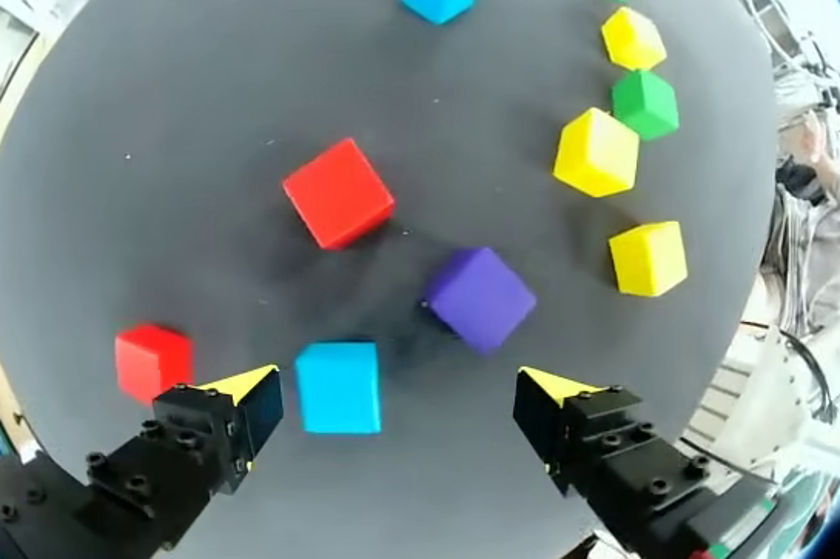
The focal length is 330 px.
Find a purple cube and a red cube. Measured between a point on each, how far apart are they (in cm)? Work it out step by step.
Purple cube: at (477, 293), depth: about 11.2 cm
Red cube: at (339, 196), depth: about 11.1 cm
Offset in the image plane: about 5.9 cm
Depth offset = 11.2 - 11.1 = 0.1 cm
Straight-line distance = sqrt(offset in the image plane^2 + depth offset^2) = sqrt(5.9^2 + 0.1^2) = 5.9 cm
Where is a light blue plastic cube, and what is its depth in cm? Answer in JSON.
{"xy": [336, 373], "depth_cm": 9.5}
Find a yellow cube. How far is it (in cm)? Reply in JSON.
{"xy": [600, 147], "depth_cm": 11.5}
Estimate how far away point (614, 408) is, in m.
0.063
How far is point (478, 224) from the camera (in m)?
0.143
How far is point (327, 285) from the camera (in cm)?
14.0
